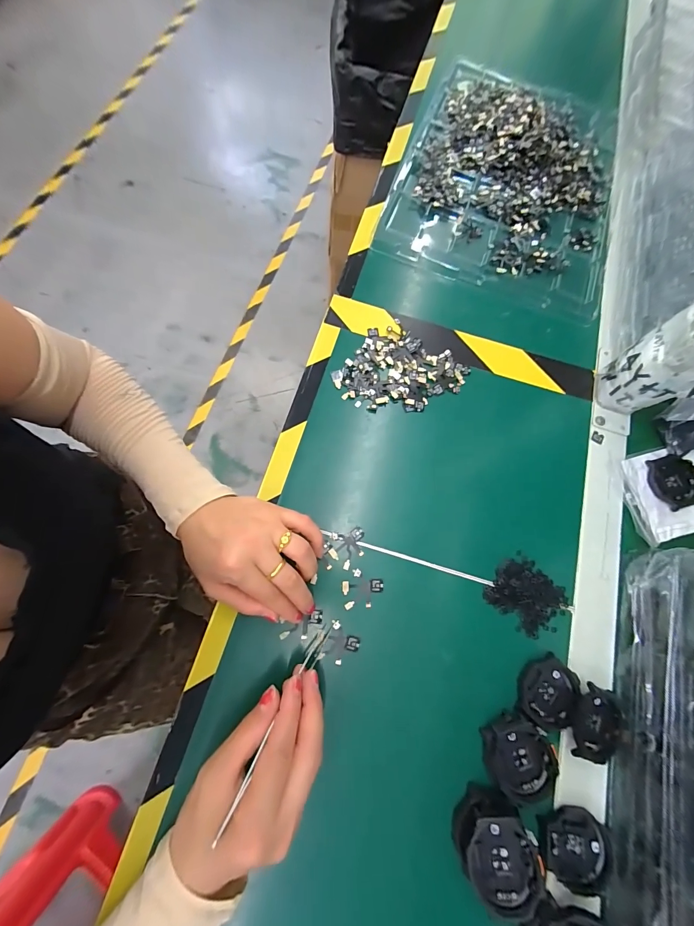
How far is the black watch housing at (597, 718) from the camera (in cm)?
27.4
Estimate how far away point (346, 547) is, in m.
0.30
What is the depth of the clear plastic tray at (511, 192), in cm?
43.9
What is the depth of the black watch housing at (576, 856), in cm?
25.3
